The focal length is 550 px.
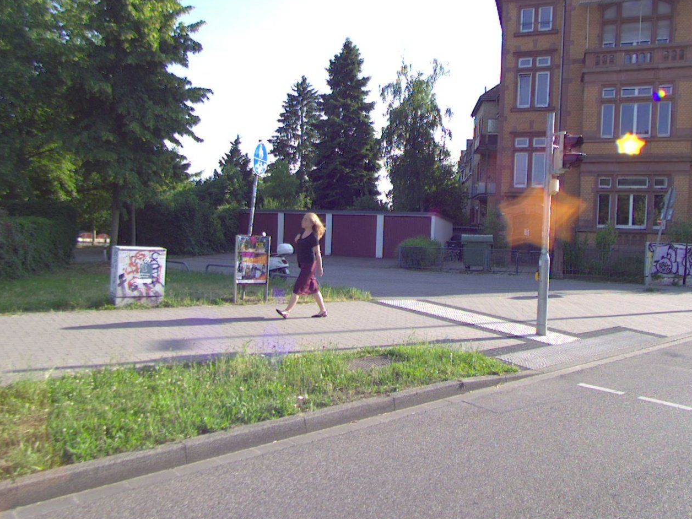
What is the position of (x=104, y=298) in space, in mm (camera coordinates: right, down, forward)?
(-3889, 607, 8893)

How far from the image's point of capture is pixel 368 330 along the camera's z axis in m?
8.19

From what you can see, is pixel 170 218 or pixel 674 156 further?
pixel 170 218

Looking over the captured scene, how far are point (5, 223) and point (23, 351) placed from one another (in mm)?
8262

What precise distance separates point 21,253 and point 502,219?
20213 millimetres

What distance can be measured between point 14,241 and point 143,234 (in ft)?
42.9

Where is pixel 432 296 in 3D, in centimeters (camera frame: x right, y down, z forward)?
(196, 80, 1238)

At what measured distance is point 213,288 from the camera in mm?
12006

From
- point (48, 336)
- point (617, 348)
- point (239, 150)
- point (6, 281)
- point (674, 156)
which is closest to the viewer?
point (48, 336)

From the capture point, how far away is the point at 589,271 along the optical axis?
64.8 feet

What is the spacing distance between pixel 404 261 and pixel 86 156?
12.2 m

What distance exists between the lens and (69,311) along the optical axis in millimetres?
8444

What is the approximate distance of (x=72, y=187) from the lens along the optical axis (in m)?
28.9

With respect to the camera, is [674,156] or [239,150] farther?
[239,150]

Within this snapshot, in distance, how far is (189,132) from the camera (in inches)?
682

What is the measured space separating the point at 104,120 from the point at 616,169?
19854 millimetres

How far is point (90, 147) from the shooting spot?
16.0 m

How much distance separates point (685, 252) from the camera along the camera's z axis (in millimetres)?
18037

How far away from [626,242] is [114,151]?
20.0 metres

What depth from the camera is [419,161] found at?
1627 inches

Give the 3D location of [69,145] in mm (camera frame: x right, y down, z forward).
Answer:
(-7982, -3163, 15825)

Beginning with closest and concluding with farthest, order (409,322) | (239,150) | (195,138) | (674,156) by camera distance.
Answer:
(409,322)
(195,138)
(674,156)
(239,150)

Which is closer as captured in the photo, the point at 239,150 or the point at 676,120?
the point at 676,120
